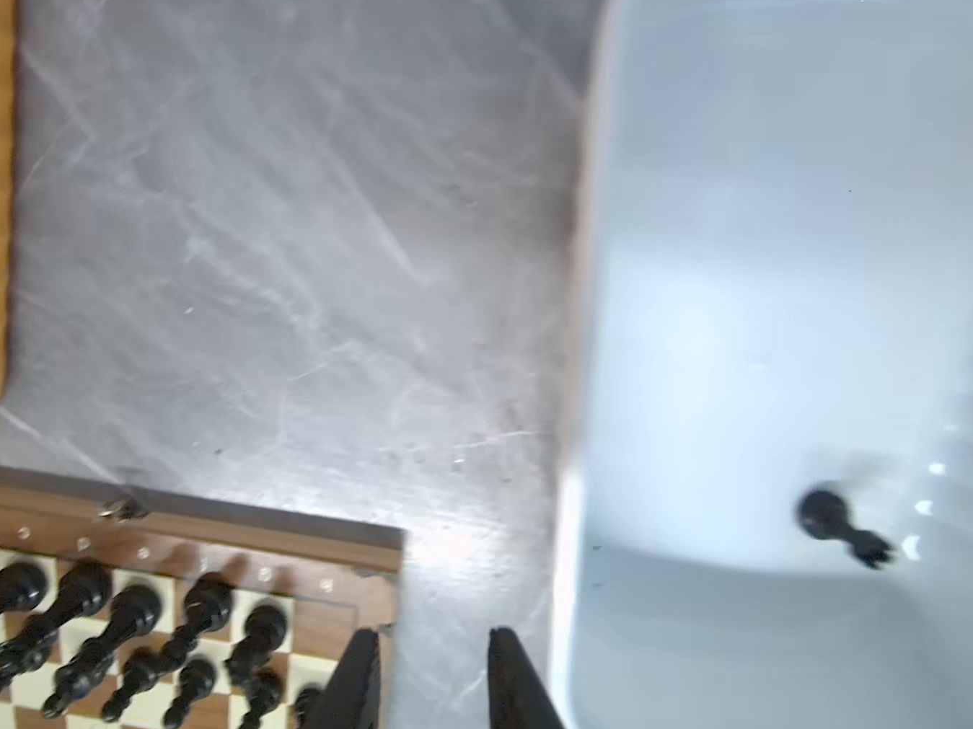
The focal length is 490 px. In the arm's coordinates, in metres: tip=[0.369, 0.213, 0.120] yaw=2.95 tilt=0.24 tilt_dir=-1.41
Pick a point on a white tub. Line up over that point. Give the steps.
White tub: pixel (731, 295)
Where the gripper would land: (450, 446)
Gap right in the image ≈ 0.100 m
Gap up in the image ≈ 0.057 m
Image right, in the arm's axes = (cos(yaw), sin(yaw)) = (cos(2.95), sin(2.95)) = (-0.982, 0.190)
Image up, in the arm's axes = (-sin(yaw), cos(yaw)) = (-0.190, -0.982)
Move = gap right × image right + gap up × image up = 0.100 × (-0.982, 0.190) + 0.057 × (-0.190, -0.982) = (-0.109, -0.037) m
Target = tip + move = (0.369, 0.213) + (-0.109, -0.037) = (0.260, 0.176) m
Length of the move = √((-0.109)² + (-0.037)²) = 0.115 m
Lined up already (within 0.02 m)? 0.115 ≥ 0.02, so no
